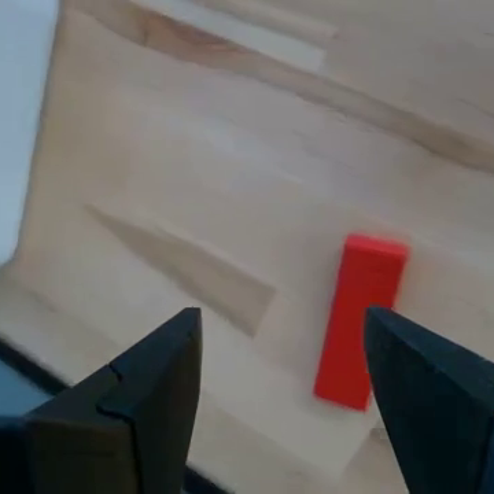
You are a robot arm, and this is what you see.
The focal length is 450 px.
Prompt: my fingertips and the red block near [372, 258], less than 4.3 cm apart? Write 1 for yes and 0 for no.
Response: 0

